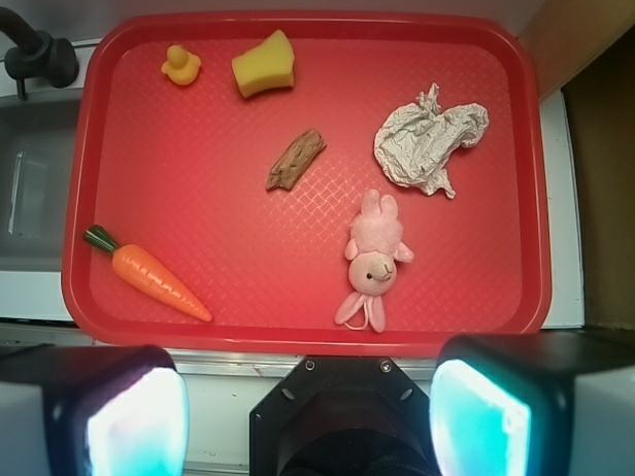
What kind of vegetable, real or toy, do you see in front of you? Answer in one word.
Carrot
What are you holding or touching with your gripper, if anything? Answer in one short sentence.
The gripper isn't holding or touching anything.
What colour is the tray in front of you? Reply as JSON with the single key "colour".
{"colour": "red"}
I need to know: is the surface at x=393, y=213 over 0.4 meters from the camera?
No
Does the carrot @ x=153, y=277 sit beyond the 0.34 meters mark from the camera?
No
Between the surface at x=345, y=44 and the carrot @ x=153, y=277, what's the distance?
Roughly 0.268 meters
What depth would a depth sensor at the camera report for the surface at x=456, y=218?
Roughly 0.296 meters
